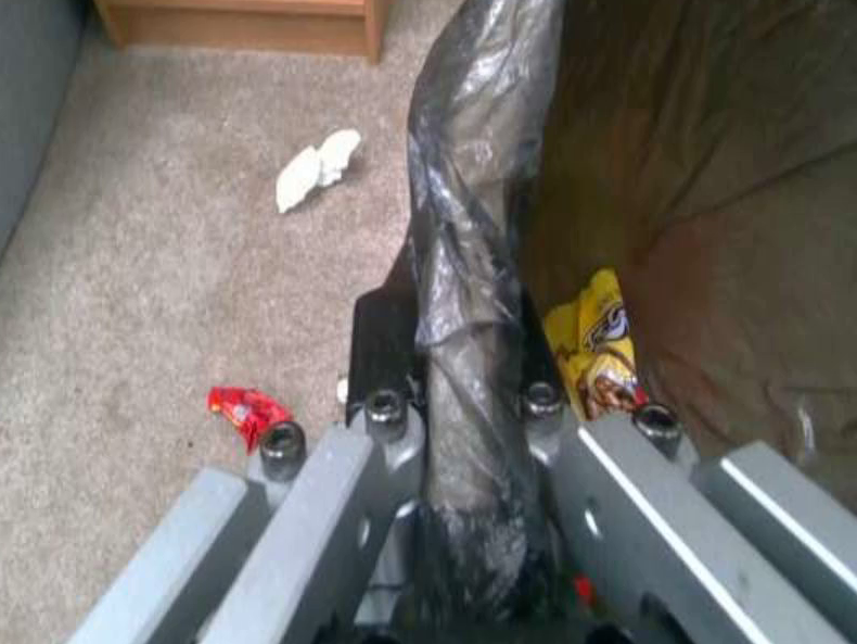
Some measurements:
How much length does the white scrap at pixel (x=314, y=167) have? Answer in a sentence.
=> In real life, the white scrap at pixel (x=314, y=167) is about 10.9 centimetres long.
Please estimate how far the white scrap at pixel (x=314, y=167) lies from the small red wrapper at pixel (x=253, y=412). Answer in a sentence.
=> Measured in 3D, the distance from the white scrap at pixel (x=314, y=167) to the small red wrapper at pixel (x=253, y=412) is 23.8 centimetres.
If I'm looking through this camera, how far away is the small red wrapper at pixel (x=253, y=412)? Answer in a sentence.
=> The range from the camera to the small red wrapper at pixel (x=253, y=412) is 51.1 centimetres.
